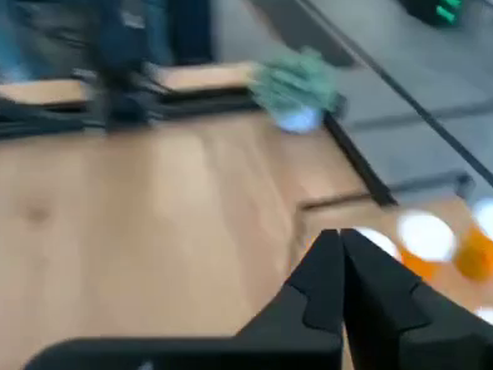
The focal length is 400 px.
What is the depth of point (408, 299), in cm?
6.6
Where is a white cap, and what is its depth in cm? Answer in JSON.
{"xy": [424, 232], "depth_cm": 34.0}
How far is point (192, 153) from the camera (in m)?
0.702
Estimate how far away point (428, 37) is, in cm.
336.3
